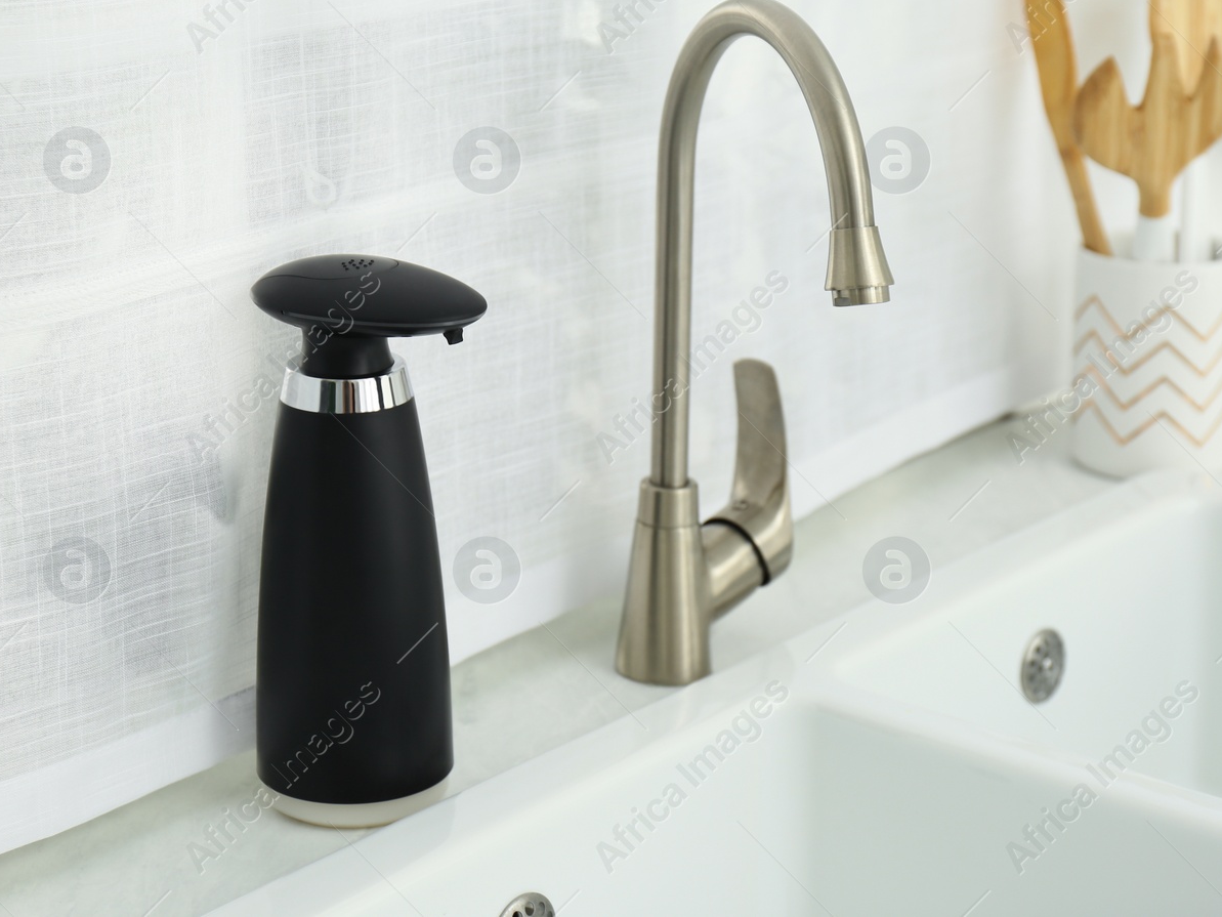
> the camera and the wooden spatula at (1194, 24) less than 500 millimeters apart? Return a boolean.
false
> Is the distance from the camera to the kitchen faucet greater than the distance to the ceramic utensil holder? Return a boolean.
false
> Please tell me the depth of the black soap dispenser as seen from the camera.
approx. 910 millimeters
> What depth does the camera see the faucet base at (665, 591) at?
approx. 1031 millimeters
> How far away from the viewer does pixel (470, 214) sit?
approx. 1011 millimeters
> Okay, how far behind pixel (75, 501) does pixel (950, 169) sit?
approx. 352 millimeters
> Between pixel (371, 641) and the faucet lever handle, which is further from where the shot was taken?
the faucet lever handle
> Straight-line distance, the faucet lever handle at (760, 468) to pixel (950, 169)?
approx. 245 millimeters
